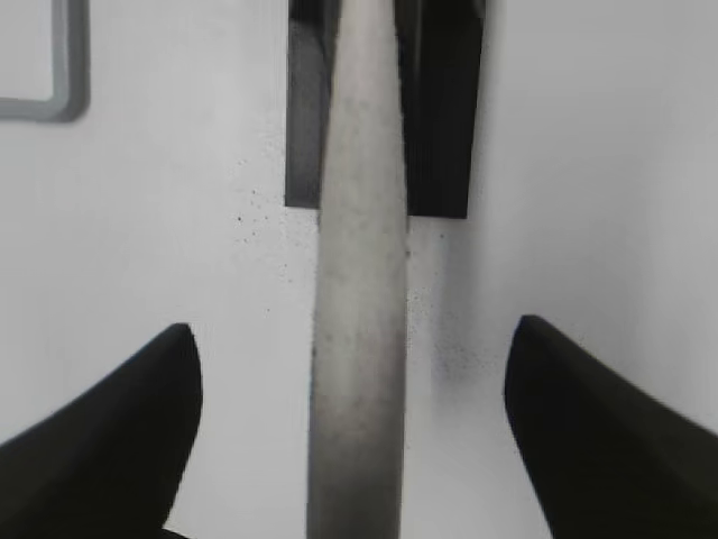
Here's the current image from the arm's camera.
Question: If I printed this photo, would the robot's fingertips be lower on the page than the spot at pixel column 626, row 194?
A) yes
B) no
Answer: A

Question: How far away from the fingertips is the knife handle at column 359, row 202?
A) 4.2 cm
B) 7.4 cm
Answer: A

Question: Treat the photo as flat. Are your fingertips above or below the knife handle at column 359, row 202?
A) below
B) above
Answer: A

